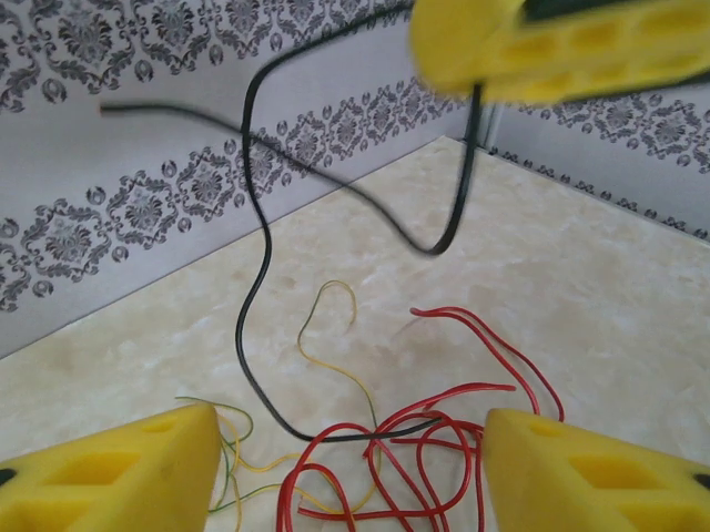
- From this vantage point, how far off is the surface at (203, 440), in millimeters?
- About 87 mm
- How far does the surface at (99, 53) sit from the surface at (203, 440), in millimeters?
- About 293 mm
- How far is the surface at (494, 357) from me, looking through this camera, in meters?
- About 0.349 m
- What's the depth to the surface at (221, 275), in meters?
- About 0.406 m
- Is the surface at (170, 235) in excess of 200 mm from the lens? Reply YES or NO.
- YES
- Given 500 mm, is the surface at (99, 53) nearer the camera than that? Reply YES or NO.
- YES
